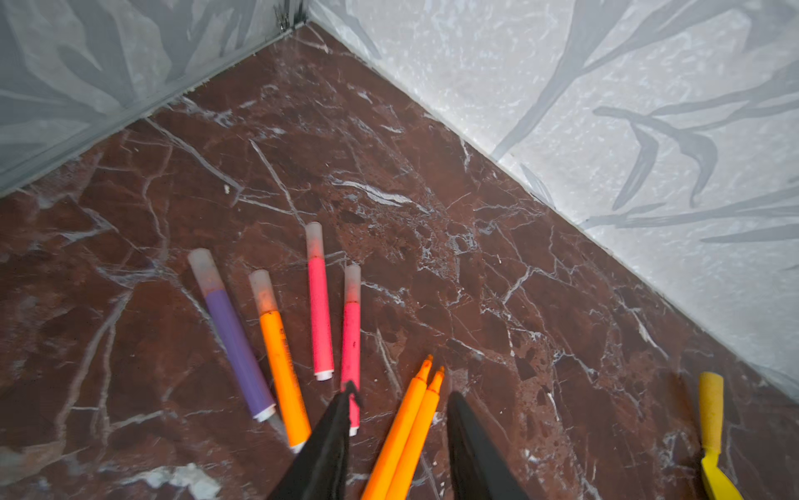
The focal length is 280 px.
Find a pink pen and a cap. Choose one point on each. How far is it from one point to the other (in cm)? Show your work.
Pink pen: pixel (317, 275), depth ≈ 25.6 cm
Cap: pixel (259, 278), depth ≈ 23.4 cm
Difference across the image ≈ 4.3 cm
Depth difference = 25.6 − 23.4 = 2.2 cm
Straight-line distance = √(difference across the image² + depth difference²) = √(4.3² + 2.2²) = 4.8 cm
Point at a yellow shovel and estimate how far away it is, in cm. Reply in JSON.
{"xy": [708, 403], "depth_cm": 39.9}
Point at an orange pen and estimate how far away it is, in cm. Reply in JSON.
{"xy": [384, 469], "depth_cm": 21.4}
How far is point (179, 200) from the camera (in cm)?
24.5
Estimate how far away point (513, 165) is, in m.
0.48
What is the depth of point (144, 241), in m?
0.22
